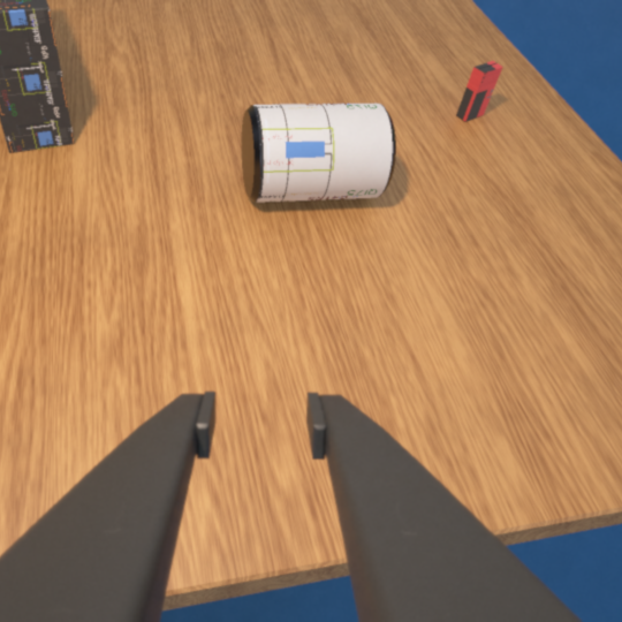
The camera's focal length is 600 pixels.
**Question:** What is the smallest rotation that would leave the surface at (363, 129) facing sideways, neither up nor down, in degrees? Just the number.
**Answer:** 62

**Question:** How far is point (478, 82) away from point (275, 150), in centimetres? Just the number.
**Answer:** 25.2

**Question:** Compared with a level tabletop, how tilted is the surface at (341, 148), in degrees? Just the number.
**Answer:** 49

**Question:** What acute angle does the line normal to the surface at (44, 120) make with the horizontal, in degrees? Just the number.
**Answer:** 0

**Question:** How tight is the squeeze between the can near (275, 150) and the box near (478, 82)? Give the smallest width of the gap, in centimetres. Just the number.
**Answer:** 13.9

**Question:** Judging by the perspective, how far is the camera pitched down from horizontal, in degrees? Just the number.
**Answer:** 49

